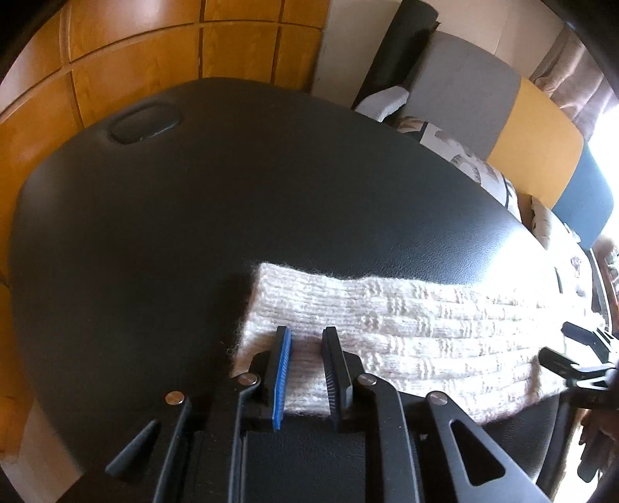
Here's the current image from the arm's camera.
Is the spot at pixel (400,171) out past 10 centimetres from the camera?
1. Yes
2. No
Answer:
1
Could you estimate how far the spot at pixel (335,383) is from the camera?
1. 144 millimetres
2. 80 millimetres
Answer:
2
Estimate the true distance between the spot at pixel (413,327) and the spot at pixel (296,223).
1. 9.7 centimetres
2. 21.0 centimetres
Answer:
1
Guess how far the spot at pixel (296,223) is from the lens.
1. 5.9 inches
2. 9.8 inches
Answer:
1
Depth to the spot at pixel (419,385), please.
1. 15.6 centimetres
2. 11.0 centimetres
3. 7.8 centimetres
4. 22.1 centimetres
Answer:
2
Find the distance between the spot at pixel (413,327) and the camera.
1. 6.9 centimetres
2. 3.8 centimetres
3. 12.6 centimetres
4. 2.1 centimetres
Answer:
3
